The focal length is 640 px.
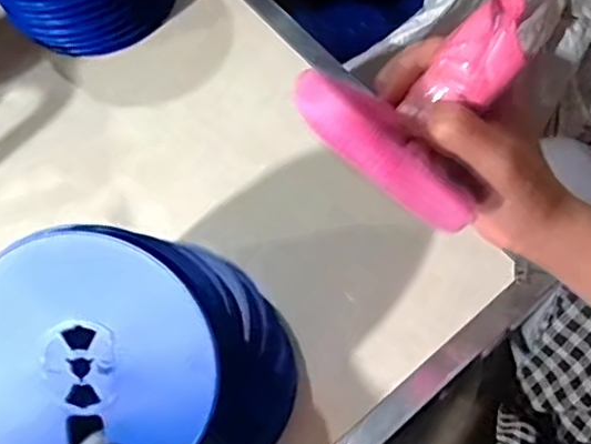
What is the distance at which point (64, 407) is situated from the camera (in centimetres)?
46.2

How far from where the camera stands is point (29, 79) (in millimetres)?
761

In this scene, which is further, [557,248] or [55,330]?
[55,330]

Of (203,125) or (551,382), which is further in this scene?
(203,125)

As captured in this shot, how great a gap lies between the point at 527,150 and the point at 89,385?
31.6cm

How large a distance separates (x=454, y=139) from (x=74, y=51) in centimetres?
59.0

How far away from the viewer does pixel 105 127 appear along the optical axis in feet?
2.351

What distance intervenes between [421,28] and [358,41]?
21.7 centimetres

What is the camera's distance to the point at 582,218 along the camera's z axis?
35.3 centimetres

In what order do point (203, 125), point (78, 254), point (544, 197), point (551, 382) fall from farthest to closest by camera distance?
point (203, 125), point (551, 382), point (78, 254), point (544, 197)

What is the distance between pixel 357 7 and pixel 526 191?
2.786ft

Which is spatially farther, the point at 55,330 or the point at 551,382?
the point at 551,382

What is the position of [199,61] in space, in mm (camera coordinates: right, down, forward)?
(-107, -185, 745)

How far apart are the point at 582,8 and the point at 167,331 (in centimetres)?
93.7

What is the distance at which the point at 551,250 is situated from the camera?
36.2cm

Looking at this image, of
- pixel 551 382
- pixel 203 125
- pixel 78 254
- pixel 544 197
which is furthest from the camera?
pixel 203 125

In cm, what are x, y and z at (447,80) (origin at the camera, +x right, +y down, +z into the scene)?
(8.0, -7.4, 32.2)

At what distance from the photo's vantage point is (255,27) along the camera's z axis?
0.738m

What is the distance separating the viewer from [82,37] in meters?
0.766

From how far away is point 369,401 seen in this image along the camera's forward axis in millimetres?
547

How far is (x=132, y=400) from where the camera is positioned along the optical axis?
1.493ft

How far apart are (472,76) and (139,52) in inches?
21.72

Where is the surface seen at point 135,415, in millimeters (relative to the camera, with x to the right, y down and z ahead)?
(-98, 121, 455)
